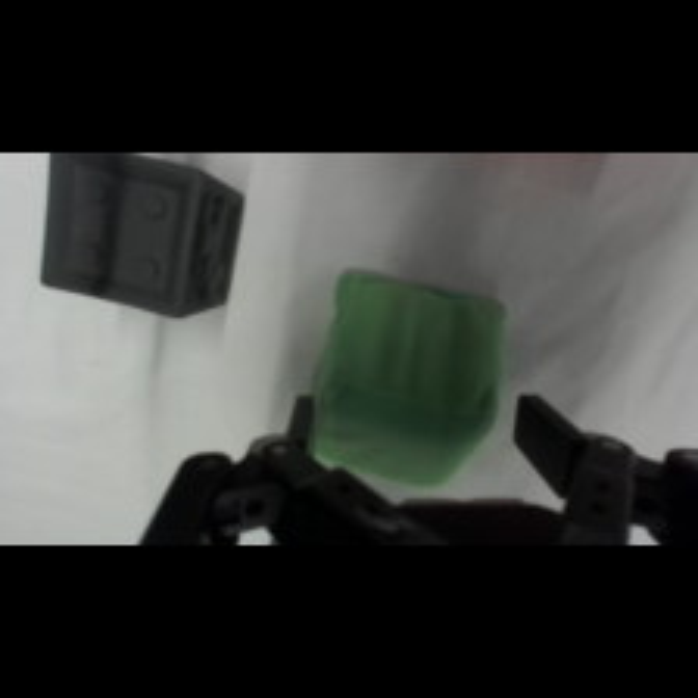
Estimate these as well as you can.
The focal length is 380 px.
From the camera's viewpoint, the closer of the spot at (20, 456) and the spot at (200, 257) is the spot at (200, 257).
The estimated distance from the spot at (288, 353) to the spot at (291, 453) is 3.9 inches.
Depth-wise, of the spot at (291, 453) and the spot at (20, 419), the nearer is the spot at (291, 453).
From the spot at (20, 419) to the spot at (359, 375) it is 7.9 inches.
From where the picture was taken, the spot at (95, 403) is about 8.3 inches away.
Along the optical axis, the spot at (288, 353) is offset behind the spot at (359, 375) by 1.6 inches.
